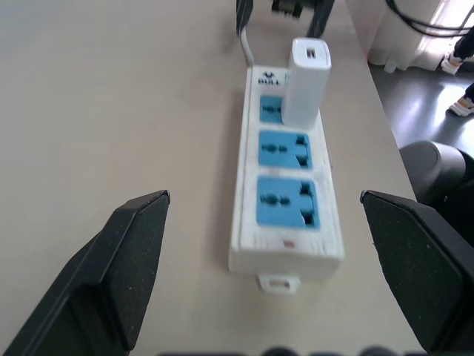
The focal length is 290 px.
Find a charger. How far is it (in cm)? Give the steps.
Position in the image: (308, 82)
Edge pixels: (300, 127), (314, 38)
Span in the image = √((314 − 300)² + (127 − 38)²) = 90 px
Physical span ≈ 5.5 cm
Distance = focal length × physical span ÷ span in the image = 290 × 5.5 ÷ 90 = 17.7 cm
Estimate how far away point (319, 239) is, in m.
0.137
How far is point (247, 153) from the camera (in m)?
0.173
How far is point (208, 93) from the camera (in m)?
0.269
